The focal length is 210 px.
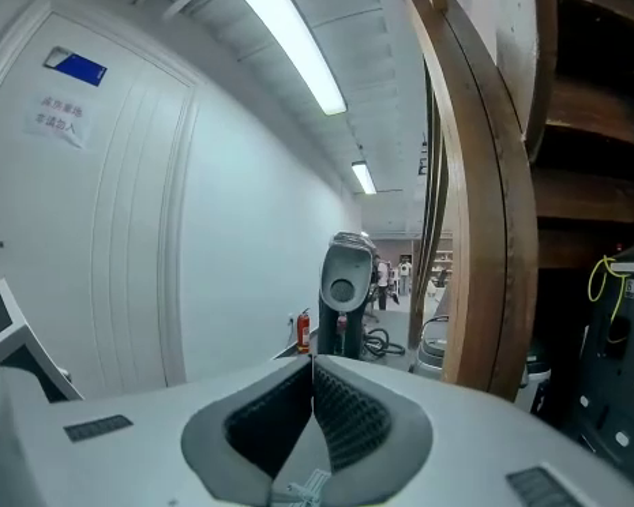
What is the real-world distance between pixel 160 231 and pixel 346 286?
1.178 m

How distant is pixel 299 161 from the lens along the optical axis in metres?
2.259

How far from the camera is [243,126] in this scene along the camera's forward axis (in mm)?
1419

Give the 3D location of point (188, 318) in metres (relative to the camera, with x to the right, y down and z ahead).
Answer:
(-0.757, 0.384, 1.065)

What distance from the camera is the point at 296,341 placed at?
2276mm

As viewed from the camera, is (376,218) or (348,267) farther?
(376,218)

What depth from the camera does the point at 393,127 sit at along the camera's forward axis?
225.7cm

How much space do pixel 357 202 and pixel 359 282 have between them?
12.498 ft

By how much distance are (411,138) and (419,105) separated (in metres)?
0.651

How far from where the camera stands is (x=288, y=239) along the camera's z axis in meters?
2.095

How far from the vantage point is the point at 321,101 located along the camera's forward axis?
1471 mm

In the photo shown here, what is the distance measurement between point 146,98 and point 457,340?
161.6 centimetres

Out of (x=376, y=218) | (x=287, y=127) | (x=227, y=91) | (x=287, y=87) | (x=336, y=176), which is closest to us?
(x=227, y=91)

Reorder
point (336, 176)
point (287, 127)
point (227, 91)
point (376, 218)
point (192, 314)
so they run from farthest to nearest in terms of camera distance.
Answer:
1. point (376, 218)
2. point (336, 176)
3. point (287, 127)
4. point (227, 91)
5. point (192, 314)

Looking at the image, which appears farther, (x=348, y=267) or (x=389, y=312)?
(x=389, y=312)

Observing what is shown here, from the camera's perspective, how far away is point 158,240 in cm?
90.4

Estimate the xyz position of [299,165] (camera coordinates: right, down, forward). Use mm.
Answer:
(-204, -1027, 2278)

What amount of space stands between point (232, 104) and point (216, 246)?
1.092 m

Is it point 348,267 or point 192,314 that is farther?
point 348,267

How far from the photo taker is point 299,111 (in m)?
2.038

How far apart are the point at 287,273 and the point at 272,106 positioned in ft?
5.533

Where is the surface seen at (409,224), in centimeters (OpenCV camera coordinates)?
(225.2, -71.1, 472.7)

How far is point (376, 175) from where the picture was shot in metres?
3.660
